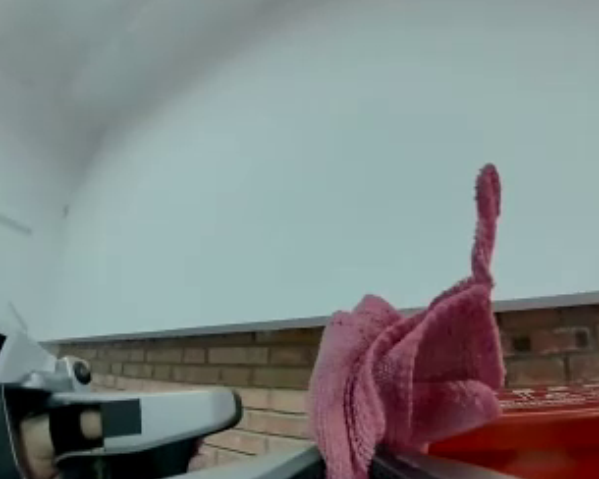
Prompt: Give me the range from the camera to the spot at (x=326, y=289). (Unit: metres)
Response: 0.545 metres, roughly.

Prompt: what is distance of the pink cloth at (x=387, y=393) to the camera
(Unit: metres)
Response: Estimated at 0.091 metres.

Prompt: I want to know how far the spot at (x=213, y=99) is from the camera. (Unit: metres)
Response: It's about 1.122 metres away.

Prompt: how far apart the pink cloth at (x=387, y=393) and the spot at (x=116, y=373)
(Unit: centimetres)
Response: They're about 133.8 centimetres apart.

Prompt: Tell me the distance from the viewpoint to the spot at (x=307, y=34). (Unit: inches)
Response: Depth: 40.0 inches.

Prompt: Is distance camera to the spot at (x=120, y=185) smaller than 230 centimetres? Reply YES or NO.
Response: YES

